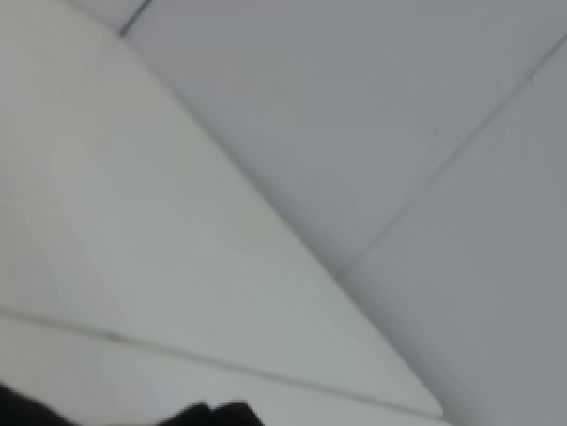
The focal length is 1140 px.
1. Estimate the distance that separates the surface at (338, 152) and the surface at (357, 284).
Around 12 centimetres
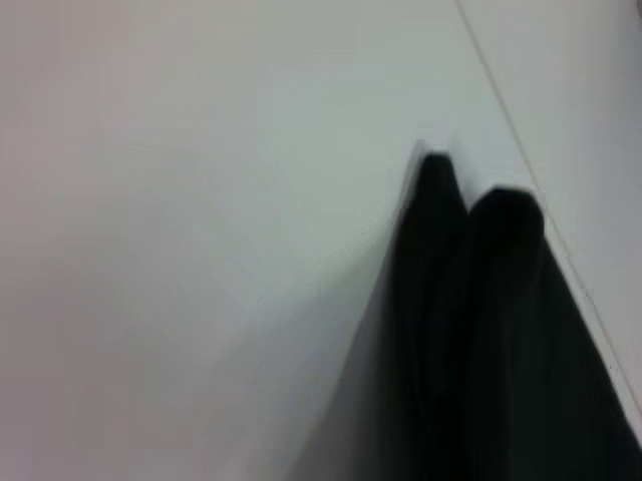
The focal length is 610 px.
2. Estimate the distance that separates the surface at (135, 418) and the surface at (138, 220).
Around 5 centimetres
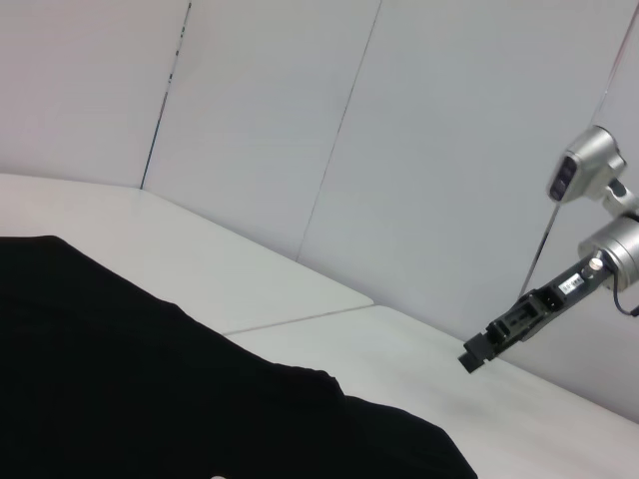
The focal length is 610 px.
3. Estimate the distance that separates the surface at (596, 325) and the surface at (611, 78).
Around 34 centimetres
